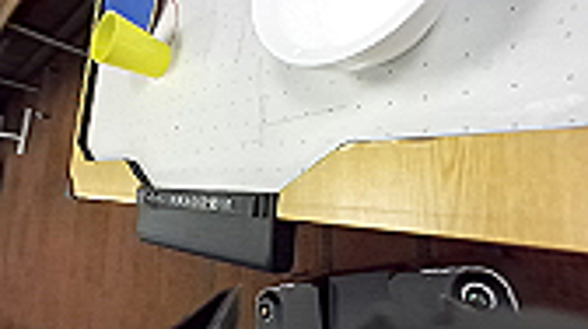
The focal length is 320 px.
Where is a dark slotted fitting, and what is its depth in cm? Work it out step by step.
Location: (211, 222)
Endpoints: (214, 258), (216, 195)
Span in pixels = √((216 - 214)² + (258 - 195)²) = 63 px
Actual span ≈ 6.5 cm
Depth = focal length × actual span / span in pixels = 320 × 6.5 / 63 = 33.0 cm
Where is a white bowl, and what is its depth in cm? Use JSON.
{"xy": [344, 29], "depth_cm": 25.3}
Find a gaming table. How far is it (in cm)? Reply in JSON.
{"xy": [369, 124], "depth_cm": 22.6}
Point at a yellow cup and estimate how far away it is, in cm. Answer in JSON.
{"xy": [131, 47], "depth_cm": 40.4}
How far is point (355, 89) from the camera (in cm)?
23.8
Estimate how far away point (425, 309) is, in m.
0.56
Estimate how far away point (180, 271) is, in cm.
157.9
